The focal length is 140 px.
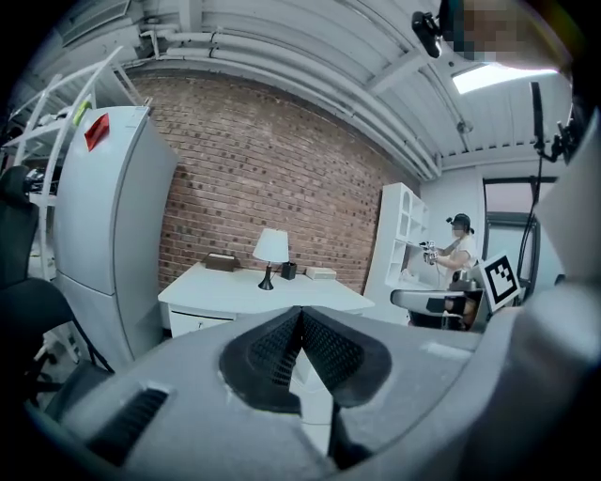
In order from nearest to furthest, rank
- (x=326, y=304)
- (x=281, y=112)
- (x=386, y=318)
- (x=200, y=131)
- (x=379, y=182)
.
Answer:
(x=326, y=304)
(x=200, y=131)
(x=281, y=112)
(x=386, y=318)
(x=379, y=182)

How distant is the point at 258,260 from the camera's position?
1.155m

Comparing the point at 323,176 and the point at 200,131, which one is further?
the point at 323,176

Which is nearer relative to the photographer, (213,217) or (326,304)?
(326,304)

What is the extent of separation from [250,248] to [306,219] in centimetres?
56.3

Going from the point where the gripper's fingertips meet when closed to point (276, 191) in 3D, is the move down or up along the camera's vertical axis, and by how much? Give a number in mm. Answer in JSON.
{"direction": "up", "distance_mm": 447}

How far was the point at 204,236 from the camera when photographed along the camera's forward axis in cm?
97.1

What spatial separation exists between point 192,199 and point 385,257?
193.8cm

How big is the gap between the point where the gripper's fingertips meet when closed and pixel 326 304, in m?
0.757

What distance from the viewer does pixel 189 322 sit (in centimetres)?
49.0

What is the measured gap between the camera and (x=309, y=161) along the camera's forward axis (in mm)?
1254

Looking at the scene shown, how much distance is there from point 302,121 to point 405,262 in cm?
248.9

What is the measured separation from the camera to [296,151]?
1195 mm

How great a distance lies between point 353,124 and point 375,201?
1008 mm

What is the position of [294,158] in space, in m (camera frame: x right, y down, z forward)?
(-0.056, -0.723, 1.195)

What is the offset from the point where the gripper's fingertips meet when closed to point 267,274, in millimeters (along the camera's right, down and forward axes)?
(-212, 177, 731)

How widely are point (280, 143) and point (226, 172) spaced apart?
1.766 ft

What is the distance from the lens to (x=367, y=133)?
1.504 metres

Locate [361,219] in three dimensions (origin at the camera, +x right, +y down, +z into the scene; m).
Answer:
(0.709, -0.211, 1.579)

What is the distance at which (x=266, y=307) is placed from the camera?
621 millimetres

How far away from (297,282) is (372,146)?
6.325 ft

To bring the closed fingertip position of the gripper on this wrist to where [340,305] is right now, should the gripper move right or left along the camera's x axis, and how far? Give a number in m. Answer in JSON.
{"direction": "right", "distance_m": 0.230}

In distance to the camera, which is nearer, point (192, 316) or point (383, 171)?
point (192, 316)

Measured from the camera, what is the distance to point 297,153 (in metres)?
1.201

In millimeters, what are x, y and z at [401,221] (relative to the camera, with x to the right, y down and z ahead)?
(1246, -199, 1531)

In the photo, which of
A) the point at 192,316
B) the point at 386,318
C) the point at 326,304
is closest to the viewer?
the point at 192,316

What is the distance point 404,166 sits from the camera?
6.329 ft
